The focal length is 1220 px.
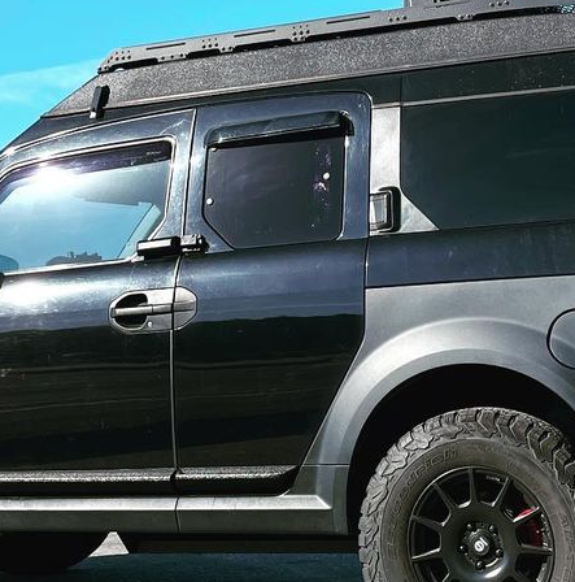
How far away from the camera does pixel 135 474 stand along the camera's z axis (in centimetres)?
478

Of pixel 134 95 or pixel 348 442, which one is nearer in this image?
pixel 348 442

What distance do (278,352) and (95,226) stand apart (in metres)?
1.12

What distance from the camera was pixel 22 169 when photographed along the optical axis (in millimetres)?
5410

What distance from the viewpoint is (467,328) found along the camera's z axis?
422 cm

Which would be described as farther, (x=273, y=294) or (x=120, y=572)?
(x=120, y=572)

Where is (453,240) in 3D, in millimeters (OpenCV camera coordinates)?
(596, -180, 4360)

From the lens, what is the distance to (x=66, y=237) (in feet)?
17.1

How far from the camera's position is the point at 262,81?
16.3 ft

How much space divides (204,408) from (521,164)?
4.89 ft

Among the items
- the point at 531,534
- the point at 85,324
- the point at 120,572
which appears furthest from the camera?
the point at 120,572

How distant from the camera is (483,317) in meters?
4.21

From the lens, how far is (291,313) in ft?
14.8

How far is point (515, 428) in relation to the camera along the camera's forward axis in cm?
410

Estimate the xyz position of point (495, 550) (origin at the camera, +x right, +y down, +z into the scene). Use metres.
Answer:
(0.70, 0.88, 4.15)

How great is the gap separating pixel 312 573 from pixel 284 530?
2165 millimetres

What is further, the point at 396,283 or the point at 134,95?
the point at 134,95

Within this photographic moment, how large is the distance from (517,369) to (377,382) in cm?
51

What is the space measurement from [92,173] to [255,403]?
1360 millimetres

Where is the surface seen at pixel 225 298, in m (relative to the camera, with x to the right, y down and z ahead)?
(-0.24, 0.03, 4.65)

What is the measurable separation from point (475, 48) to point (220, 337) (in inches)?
57.3

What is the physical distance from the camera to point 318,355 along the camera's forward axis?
4.47 meters

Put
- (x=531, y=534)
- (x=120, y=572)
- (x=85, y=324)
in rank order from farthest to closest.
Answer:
(x=120, y=572) > (x=85, y=324) > (x=531, y=534)
